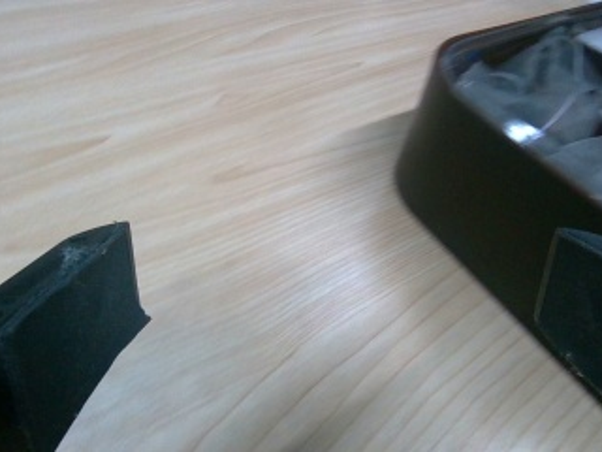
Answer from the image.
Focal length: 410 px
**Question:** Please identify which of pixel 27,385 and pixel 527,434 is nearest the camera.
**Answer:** pixel 27,385

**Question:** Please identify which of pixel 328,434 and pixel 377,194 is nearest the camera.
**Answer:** pixel 328,434

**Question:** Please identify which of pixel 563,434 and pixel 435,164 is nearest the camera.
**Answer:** pixel 563,434

